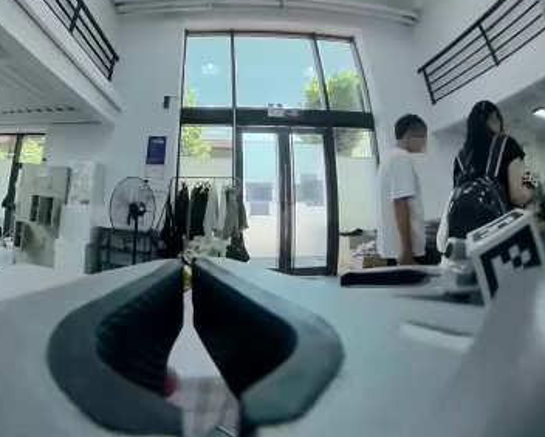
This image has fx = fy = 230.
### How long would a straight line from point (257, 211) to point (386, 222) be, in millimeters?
Looks like 2404 millimeters.

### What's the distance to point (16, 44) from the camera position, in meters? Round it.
About 0.72 meters from the camera.

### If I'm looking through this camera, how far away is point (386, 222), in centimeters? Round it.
It's about 167 centimeters away.

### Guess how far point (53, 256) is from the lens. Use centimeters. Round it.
Point (53, 256) sits about 241 centimeters away.

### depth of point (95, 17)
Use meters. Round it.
It's roughly 1.93 meters from the lens.

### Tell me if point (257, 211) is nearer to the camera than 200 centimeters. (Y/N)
N

